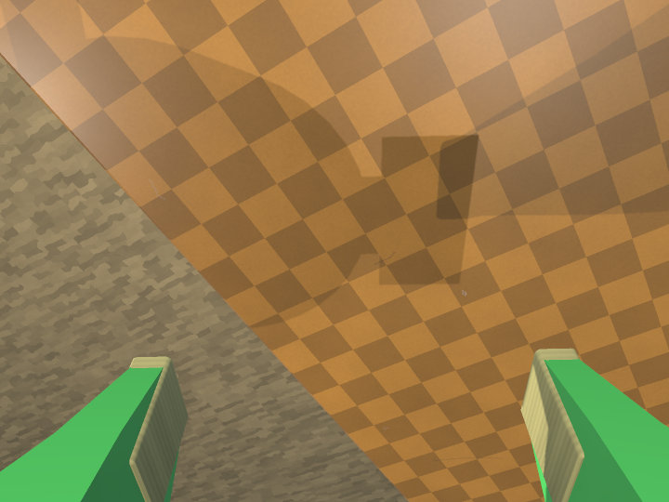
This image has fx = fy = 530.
pixel (639, 257) depth value (inches): 7
Euclidean pixel (196, 407)–pixel (165, 217) (inches): 52
distance pixel (52, 364) to pixel (323, 272) (inches): 53
farthest of pixel (165, 217) and pixel (196, 407): pixel (196, 407)
pixel (573, 123) camera depth (inches): 6
measured depth of pixel (649, 397) (inches): 8
